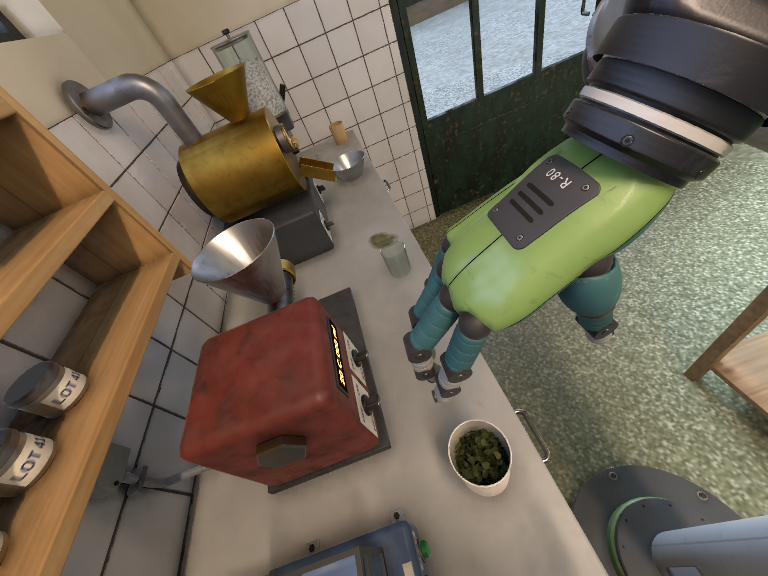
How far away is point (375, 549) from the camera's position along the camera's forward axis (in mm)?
415

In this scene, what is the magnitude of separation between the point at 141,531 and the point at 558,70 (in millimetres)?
2786

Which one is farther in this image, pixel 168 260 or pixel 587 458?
pixel 587 458

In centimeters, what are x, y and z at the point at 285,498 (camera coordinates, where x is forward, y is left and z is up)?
(59.4, 19.4, -41.5)

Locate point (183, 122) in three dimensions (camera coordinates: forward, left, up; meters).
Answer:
(0.864, 0.576, 0.475)

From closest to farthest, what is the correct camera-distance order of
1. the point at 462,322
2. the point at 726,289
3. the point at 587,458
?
the point at 462,322 → the point at 587,458 → the point at 726,289

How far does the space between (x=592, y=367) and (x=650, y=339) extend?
0.302 m

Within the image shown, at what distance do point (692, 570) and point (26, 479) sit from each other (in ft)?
2.108

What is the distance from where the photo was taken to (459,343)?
161 millimetres

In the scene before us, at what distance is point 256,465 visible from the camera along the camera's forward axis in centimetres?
48.8

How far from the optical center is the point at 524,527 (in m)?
0.463

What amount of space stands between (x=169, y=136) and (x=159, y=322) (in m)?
0.822

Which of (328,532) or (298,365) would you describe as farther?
(328,532)

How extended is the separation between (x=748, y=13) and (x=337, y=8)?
6.292 feet

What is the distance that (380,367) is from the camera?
2.353ft

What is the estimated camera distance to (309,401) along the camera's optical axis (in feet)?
1.355

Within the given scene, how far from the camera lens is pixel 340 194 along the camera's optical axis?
133.1cm

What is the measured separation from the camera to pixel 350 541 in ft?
1.519

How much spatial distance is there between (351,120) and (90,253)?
5.251 feet

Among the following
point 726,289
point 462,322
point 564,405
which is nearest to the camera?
point 462,322

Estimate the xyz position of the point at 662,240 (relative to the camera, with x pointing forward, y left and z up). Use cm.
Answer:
(171.9, -159.1, 27.1)

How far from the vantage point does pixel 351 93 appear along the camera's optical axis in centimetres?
172.7

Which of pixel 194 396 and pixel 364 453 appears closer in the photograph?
pixel 194 396
